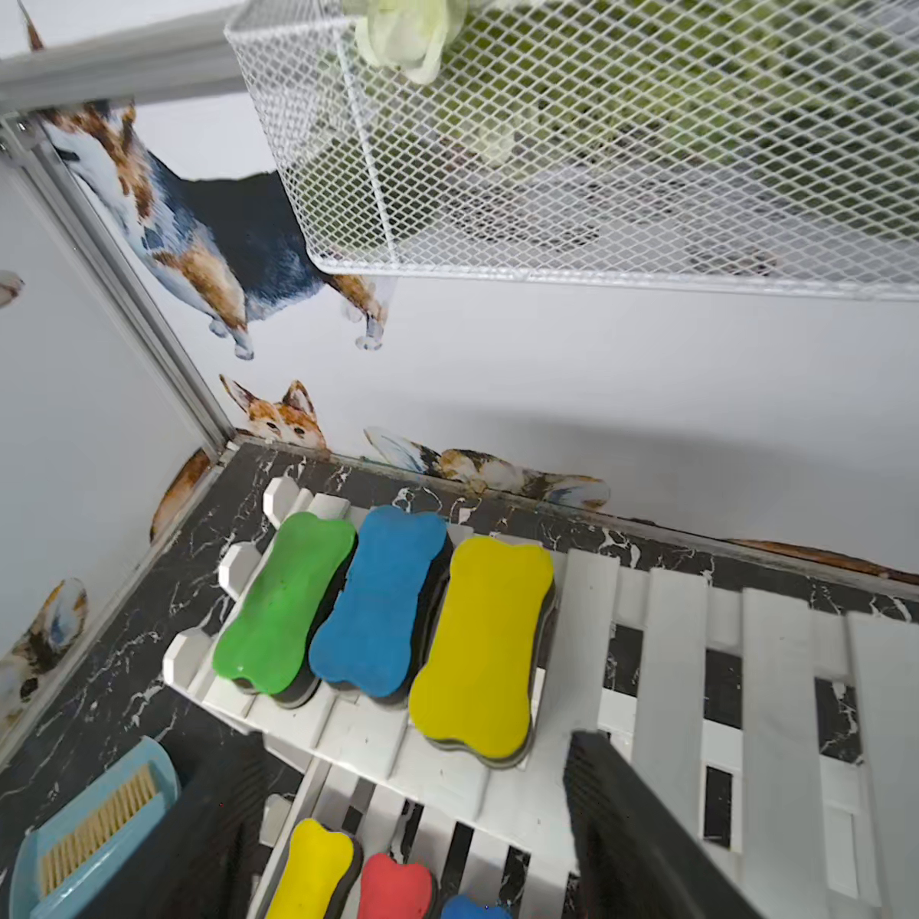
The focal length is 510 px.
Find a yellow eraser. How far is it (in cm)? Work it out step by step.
Pixel: (472, 684)
Endpoints: (463, 747), (503, 543)
Apparent size = √((503 - 463)² + (747 - 543)²) = 208 px
Actual size ≈ 6.8 cm
Depth = focal length · actual size / apparent size = 510 · 6.8 / 208 = 16.7 cm
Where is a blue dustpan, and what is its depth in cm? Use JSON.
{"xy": [79, 888], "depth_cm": 41.6}
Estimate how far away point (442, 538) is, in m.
0.205
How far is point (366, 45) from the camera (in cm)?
18.5
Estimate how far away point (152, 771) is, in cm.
47.0
